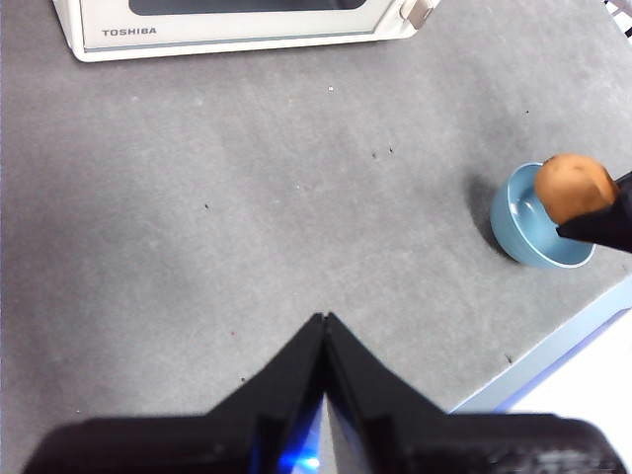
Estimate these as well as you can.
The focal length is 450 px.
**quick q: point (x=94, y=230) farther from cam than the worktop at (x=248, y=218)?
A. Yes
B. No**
B

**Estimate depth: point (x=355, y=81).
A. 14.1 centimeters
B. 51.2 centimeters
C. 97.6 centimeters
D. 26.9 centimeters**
B

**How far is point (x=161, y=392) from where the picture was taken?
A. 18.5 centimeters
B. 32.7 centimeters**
B

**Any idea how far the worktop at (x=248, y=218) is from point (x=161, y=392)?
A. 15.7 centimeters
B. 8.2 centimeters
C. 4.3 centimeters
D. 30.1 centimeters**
A

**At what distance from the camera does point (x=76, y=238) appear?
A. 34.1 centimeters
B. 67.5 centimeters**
A

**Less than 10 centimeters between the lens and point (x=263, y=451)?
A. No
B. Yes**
B

